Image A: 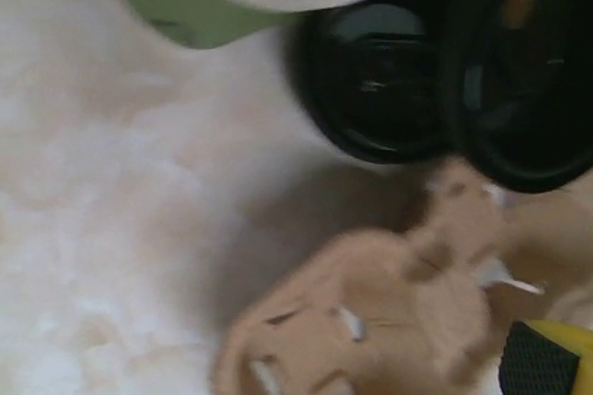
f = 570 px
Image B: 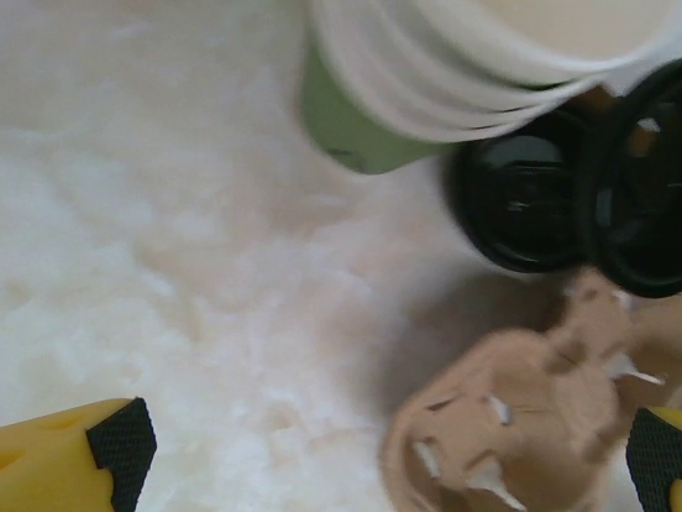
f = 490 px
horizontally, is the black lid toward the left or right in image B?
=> right
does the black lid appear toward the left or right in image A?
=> right
